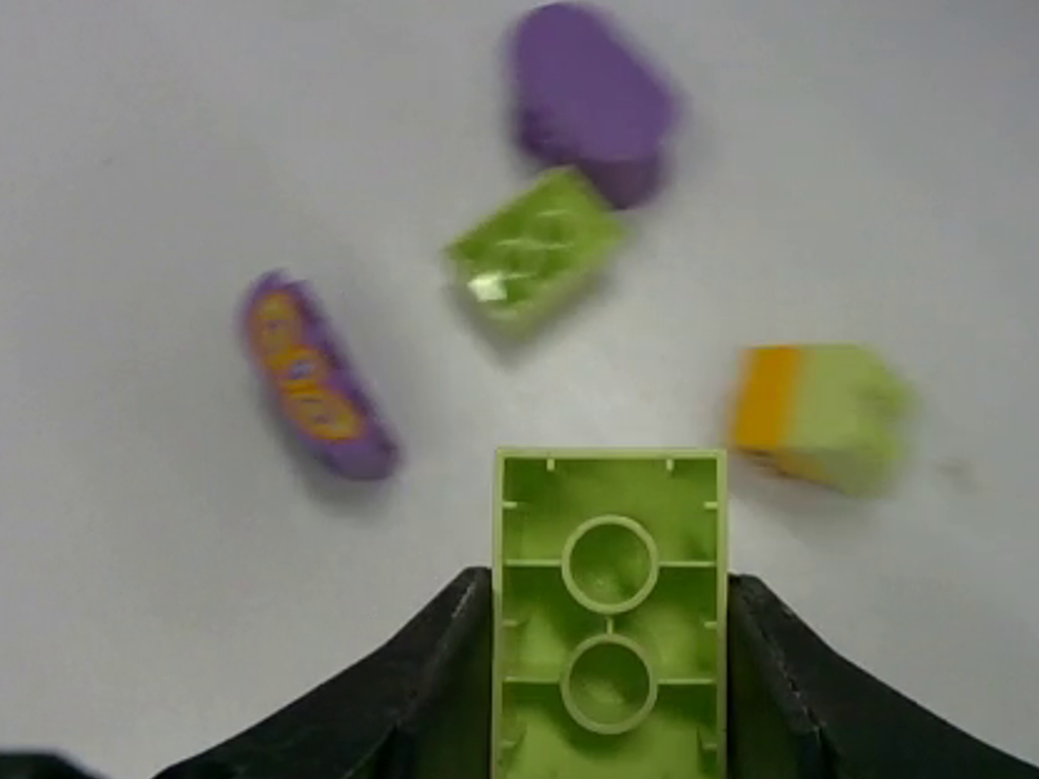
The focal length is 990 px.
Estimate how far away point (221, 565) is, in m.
0.28
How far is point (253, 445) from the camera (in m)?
0.29
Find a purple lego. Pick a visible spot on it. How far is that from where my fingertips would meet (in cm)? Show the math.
Where the fingertips would meet: at (608, 593), depth: about 14.9 cm
Purple lego: at (293, 345), depth: about 26.4 cm
Forward = object depth - fingertip depth = 26.4 - 14.9 = 11.5 cm
Right of the fingertips: about -8.5 cm
Down from the fingertips: about -5.0 cm
Distance = sqrt(forward^2 + right^2 + down^2) = sqrt(11.5^2 + (-8.5)^2 + (-5.0)^2) = 15.1 cm
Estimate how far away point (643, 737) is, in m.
0.13
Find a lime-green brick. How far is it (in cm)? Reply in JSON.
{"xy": [608, 535], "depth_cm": 13.5}
